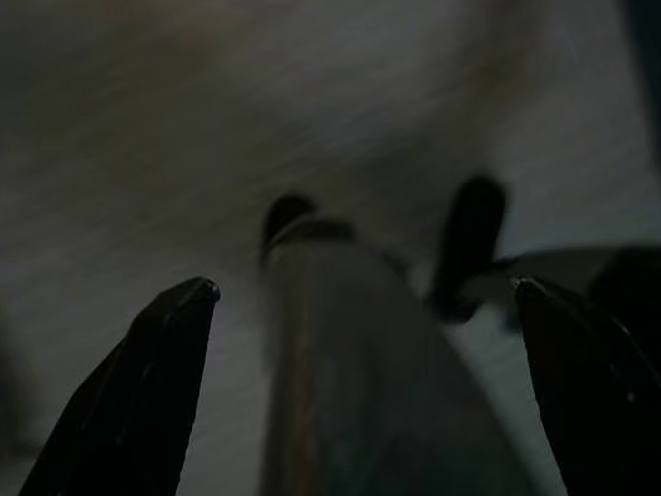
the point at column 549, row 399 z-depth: 4in
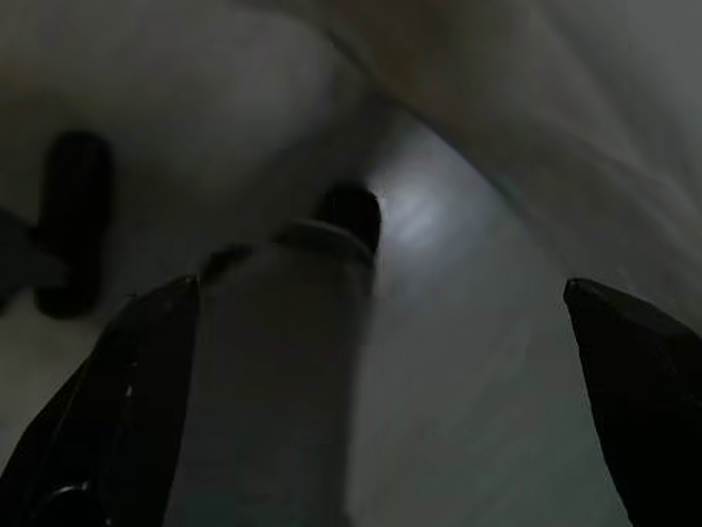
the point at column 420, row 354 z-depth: 26in
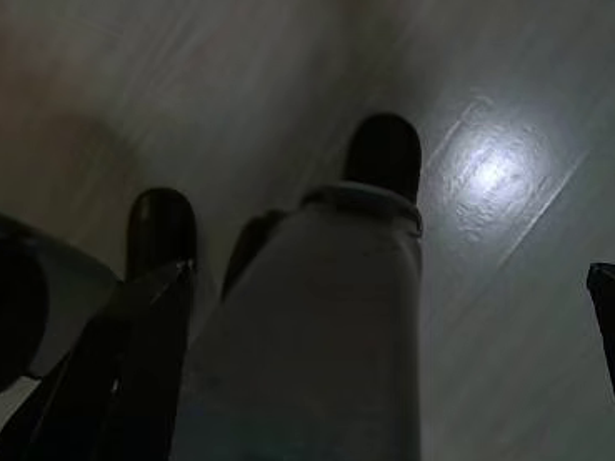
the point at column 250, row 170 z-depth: 26in
